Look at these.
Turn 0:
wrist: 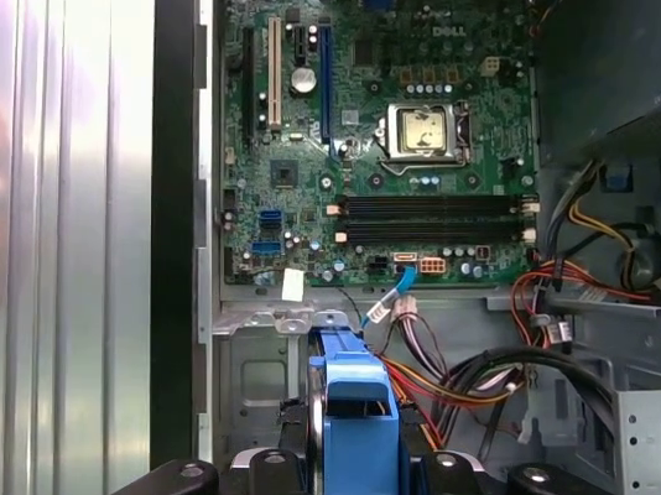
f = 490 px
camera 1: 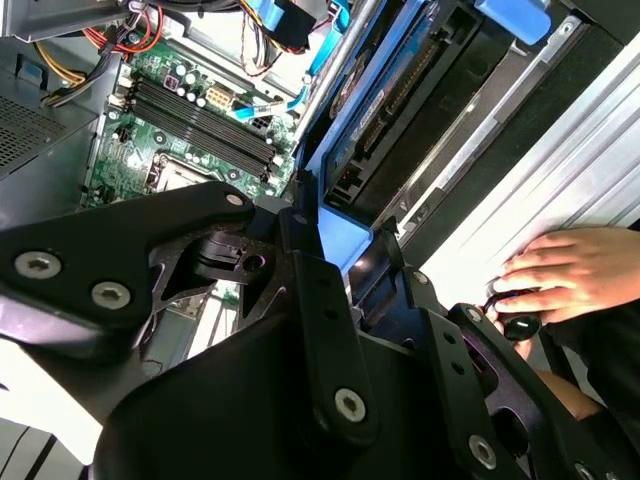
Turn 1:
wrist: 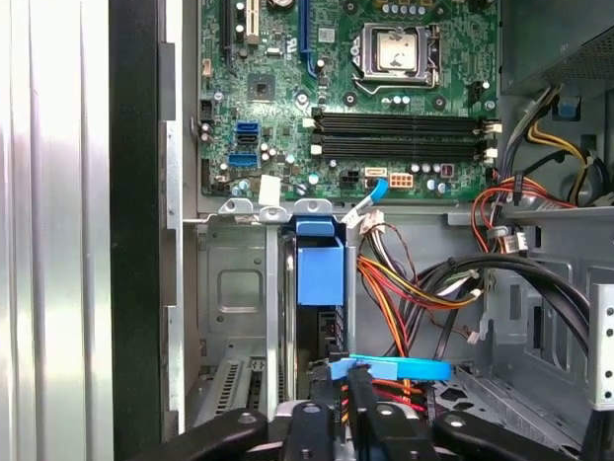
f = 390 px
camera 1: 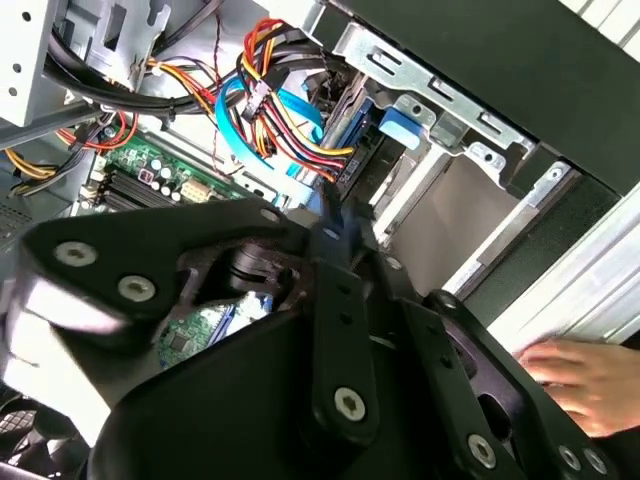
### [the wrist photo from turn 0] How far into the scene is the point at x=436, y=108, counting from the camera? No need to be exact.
39cm.

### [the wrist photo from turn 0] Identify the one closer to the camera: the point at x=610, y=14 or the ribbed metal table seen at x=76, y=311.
I'd say the point at x=610, y=14.

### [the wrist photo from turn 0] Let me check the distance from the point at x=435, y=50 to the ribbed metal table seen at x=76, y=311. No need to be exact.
I'd say 36cm.

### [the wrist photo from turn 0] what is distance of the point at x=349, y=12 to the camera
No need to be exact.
40cm, roughly.

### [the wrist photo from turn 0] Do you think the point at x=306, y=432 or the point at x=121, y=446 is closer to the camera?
The point at x=306, y=432.

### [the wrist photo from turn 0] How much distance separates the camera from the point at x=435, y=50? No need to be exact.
Depth: 40cm.

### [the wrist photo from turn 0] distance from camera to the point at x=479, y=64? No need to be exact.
That's 40cm.

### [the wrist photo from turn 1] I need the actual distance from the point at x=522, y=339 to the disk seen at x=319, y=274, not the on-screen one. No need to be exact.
Roughly 20cm in a straight line.

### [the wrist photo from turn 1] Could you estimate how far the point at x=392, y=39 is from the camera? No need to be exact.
Estimated at 32cm.

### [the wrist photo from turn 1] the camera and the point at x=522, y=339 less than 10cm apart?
No

